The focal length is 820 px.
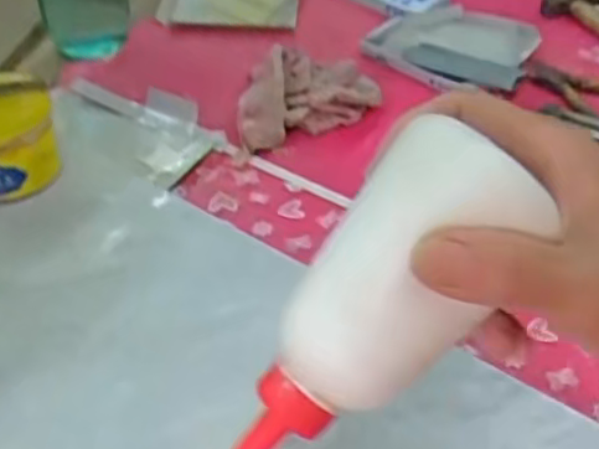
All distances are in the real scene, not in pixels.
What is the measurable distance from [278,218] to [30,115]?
186 mm

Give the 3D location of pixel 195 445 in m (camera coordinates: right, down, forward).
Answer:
(-0.056, 0.119, 0.442)

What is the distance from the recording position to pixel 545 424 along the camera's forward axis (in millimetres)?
457

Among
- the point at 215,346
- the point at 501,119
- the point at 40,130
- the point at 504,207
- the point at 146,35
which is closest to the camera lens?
the point at 504,207

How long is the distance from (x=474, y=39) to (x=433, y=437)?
463 millimetres

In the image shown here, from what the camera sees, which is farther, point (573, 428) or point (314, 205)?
point (314, 205)

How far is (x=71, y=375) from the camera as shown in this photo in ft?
1.555

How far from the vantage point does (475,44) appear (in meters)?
0.790

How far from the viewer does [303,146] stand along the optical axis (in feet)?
2.209

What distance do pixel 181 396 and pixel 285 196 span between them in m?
0.209

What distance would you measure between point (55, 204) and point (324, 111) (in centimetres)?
23.1

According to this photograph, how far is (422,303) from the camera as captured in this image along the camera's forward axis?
260 millimetres

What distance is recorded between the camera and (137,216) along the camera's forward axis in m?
0.566

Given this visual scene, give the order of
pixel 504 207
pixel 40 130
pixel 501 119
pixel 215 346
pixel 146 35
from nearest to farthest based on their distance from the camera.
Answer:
1. pixel 504 207
2. pixel 501 119
3. pixel 215 346
4. pixel 40 130
5. pixel 146 35

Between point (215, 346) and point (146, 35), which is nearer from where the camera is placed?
point (215, 346)

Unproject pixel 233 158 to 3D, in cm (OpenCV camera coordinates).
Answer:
(-5.3, -5.4, 66.6)

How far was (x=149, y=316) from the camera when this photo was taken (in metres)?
0.508

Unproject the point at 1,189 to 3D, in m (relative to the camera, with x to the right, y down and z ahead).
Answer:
(-0.206, -0.024, 0.573)

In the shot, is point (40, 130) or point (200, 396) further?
point (40, 130)

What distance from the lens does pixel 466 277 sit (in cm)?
25.5

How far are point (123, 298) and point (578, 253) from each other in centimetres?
32.5

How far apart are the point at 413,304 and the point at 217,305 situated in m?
0.273

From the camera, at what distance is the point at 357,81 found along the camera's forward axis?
27.69 inches
